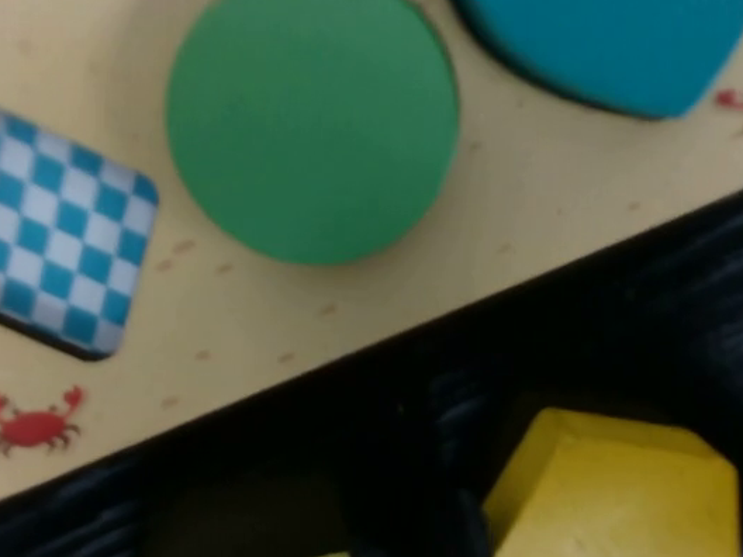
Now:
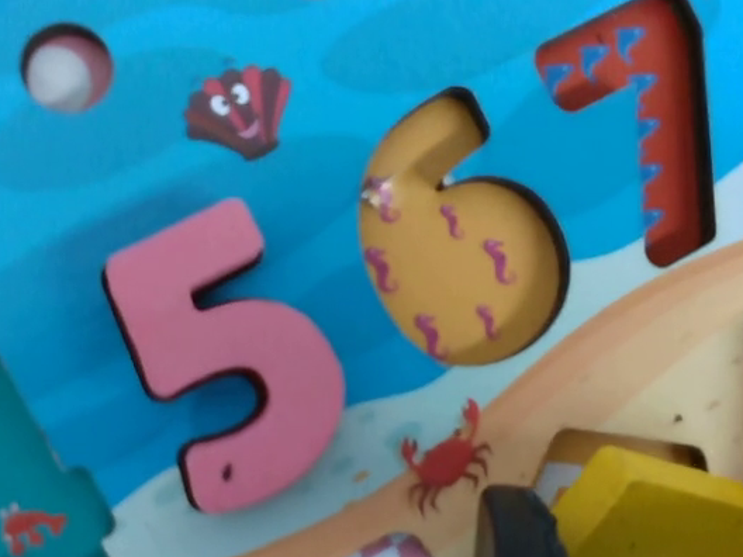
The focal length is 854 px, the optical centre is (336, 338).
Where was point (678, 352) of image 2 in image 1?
out of view
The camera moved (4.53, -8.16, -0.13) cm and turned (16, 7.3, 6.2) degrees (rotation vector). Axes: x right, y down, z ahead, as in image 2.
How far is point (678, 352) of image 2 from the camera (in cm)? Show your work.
Match in image 1: out of view, so can't triangulate
Estimated depth ≈ 13.1 cm
